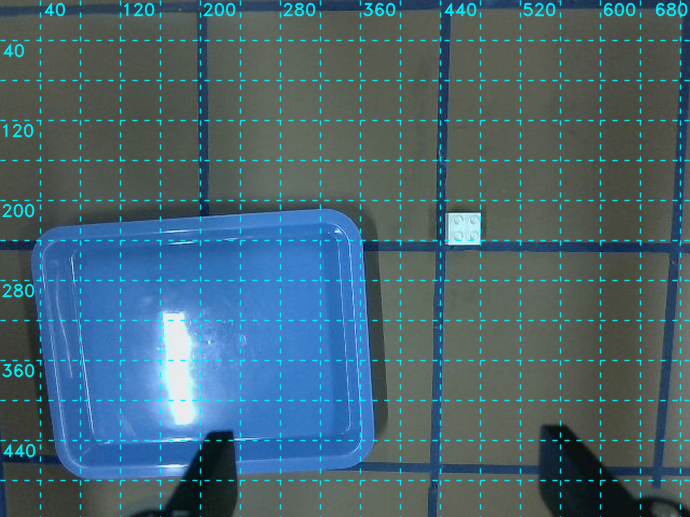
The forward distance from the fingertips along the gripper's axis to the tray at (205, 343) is 371 mm.
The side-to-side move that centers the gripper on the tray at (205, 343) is 165 mm to the left.
